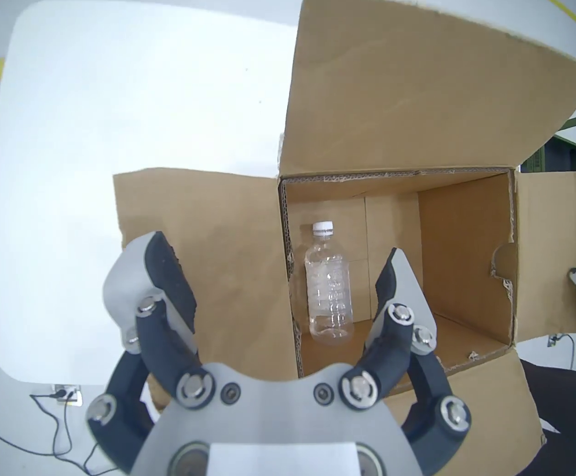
The distance from the camera to pixel <247, 80> is 13.3 in.
Seen from the camera, pixel <246, 75> lies at a depth of 13.3 in.
Relative to the camera, pixel <42, 272> sits at a depth of 11.0 in.
